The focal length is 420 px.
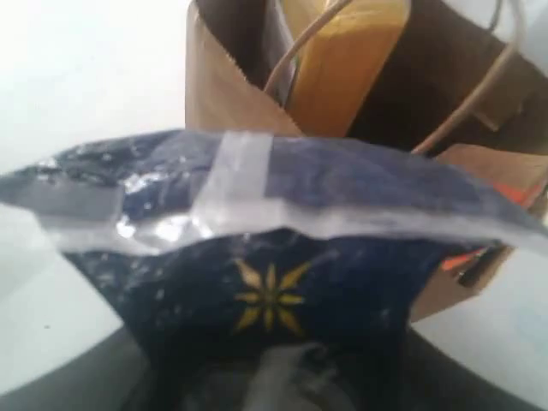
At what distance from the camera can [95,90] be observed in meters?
0.53

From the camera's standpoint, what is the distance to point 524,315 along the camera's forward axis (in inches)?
18.08

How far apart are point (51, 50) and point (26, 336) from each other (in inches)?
13.95

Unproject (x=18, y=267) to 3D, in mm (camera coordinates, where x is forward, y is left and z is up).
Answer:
(411, 246, -77)

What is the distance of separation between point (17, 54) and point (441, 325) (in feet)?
1.94

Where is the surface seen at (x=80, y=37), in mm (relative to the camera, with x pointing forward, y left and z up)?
(563, 254, 199)

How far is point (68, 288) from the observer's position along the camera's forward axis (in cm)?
40.7

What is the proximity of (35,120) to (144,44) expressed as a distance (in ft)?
0.56

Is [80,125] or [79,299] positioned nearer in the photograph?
[79,299]

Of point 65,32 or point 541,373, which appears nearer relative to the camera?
point 541,373

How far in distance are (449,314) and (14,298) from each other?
432 millimetres

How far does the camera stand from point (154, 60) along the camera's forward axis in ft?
1.84

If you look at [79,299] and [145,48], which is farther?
[145,48]

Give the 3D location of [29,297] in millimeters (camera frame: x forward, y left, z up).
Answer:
(399, 228, -103)

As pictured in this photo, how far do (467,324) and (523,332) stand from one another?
2.39 inches

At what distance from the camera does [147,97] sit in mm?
531

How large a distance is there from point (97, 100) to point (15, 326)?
0.27m

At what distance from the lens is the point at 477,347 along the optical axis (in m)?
0.43

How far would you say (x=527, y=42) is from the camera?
2.027ft

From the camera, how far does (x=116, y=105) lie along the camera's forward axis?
0.52 meters

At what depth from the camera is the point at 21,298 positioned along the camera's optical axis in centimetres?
39.8
